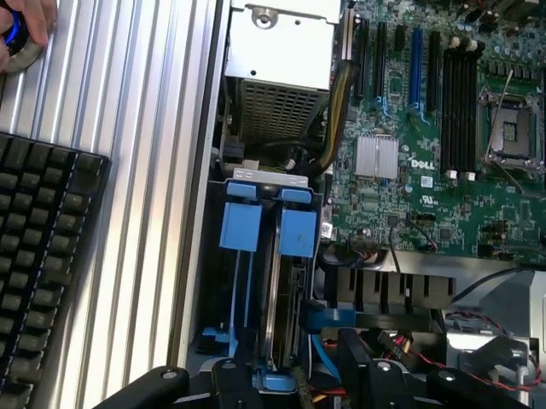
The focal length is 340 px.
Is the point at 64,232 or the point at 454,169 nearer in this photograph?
the point at 64,232

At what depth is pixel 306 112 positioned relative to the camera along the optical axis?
0.23m

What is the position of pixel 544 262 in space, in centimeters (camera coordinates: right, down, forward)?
(29.1, 5.8, 35.4)

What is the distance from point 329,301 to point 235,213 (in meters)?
0.12

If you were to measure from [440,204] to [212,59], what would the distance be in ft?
0.91

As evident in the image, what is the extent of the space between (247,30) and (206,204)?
10.5 cm

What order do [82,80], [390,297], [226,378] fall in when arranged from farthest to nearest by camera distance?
[82,80] > [390,297] > [226,378]

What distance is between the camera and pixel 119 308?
1.082ft

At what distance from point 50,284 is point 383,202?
1.059 ft

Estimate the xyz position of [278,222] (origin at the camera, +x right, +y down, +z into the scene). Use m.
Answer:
(0.004, 0.009, 0.204)

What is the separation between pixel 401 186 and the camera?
34.7 centimetres

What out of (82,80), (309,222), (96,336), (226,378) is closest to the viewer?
(226,378)

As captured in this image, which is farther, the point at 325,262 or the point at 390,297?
the point at 325,262

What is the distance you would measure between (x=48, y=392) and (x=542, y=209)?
0.53 m

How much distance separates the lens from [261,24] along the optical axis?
196mm

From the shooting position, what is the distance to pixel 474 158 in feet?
1.16

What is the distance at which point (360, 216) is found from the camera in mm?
338

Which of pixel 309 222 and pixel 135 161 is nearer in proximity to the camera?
pixel 309 222

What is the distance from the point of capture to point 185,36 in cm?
36.7

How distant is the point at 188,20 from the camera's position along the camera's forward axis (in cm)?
36.9

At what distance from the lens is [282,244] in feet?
0.63

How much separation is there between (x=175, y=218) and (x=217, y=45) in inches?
7.85

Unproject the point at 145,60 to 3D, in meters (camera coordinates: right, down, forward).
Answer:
(-0.136, -0.160, 0.358)
